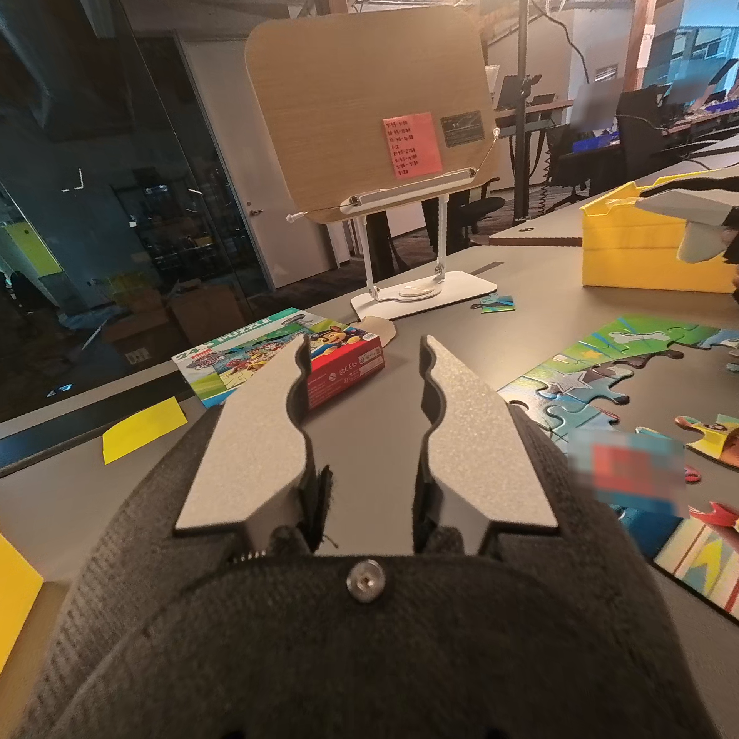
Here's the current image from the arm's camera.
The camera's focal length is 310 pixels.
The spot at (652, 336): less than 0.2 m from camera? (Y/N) N
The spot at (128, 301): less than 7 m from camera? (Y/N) Y
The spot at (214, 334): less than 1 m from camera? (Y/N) N
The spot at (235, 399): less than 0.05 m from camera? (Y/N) N
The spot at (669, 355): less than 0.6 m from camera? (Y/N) Y
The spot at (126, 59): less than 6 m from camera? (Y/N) Y
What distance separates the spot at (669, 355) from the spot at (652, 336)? 0.04 m
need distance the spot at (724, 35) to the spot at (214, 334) roughly 7.72 m
